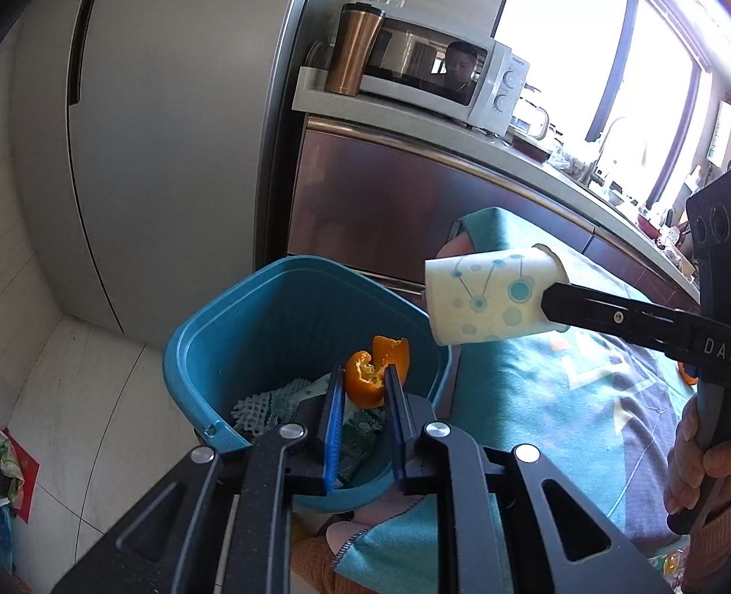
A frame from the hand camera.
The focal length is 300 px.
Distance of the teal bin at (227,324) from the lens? About 23.8 centimetres
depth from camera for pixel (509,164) About 49.3 centimetres
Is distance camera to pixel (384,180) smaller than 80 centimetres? Yes
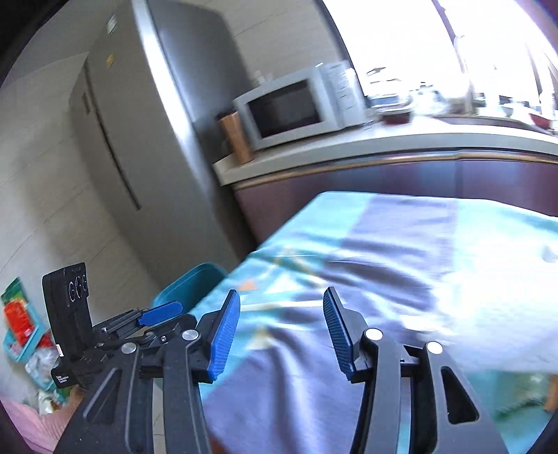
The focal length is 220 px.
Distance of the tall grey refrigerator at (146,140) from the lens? About 61.7 centimetres
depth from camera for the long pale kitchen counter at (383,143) About 47.5 centimetres
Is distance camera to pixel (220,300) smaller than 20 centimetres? No
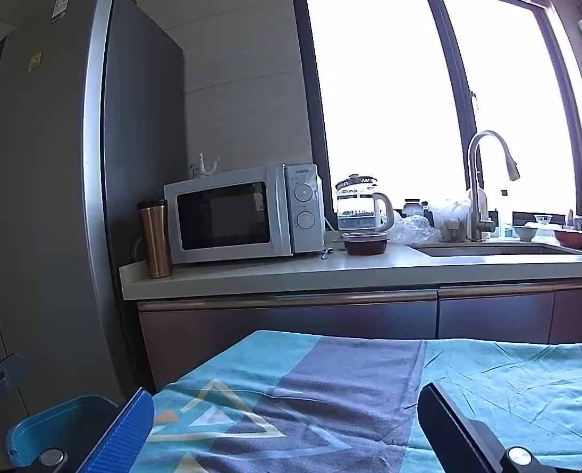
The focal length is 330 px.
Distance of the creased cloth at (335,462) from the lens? About 22.1 centimetres
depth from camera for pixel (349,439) About 24.9 centimetres
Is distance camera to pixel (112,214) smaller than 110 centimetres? Yes
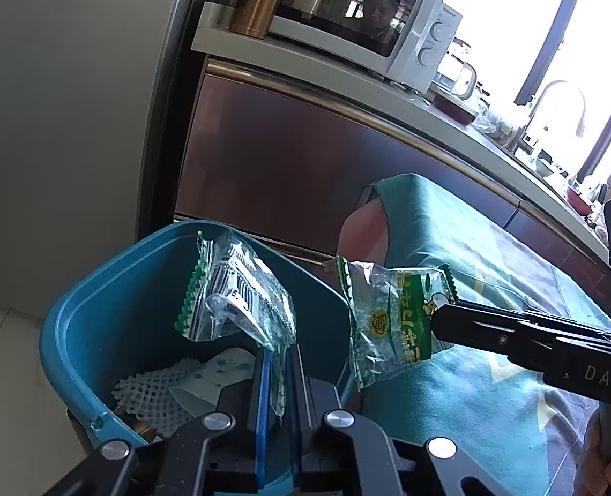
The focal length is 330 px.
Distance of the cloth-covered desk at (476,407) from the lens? About 16.9 centimetres
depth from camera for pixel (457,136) About 55.5 centimetres
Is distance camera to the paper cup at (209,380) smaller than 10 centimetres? No
